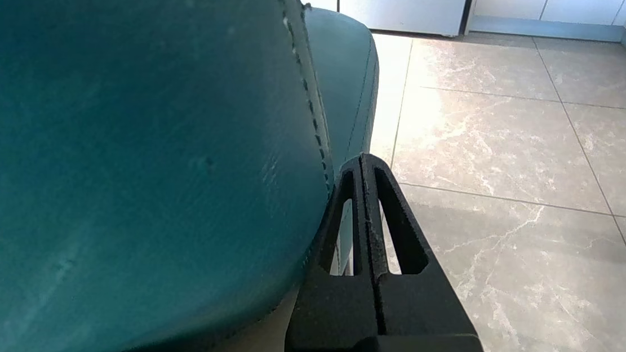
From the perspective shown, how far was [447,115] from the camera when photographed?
1.330m

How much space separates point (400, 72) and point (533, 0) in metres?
0.691

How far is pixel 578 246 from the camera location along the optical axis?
2.855ft

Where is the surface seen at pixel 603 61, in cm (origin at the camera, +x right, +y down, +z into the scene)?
(131.3, -51.8, 158.1)

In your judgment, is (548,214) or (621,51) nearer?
(548,214)

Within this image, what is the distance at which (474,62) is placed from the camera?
5.423ft

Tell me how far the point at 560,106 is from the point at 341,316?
1.610 metres

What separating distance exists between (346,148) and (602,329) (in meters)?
0.856

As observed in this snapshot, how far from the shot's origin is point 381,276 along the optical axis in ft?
0.260

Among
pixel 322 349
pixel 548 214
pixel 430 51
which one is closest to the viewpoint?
pixel 322 349

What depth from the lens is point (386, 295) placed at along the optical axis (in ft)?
0.242

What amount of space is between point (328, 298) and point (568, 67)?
1.936 meters

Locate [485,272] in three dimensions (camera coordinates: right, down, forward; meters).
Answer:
(0.403, 0.226, 0.826)

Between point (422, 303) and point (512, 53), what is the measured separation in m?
1.976

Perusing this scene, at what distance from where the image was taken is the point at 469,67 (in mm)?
1617

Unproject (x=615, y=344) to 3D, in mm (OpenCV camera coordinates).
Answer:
(603, 336, 689)

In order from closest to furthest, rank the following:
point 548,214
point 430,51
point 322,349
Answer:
point 322,349 < point 548,214 < point 430,51

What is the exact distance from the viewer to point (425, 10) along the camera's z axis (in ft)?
5.653

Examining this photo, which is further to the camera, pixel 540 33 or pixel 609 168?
pixel 540 33

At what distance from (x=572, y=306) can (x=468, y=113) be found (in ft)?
2.554

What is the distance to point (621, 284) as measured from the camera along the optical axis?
2.583ft

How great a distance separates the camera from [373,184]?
11.5cm

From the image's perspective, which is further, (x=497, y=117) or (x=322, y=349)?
(x=497, y=117)
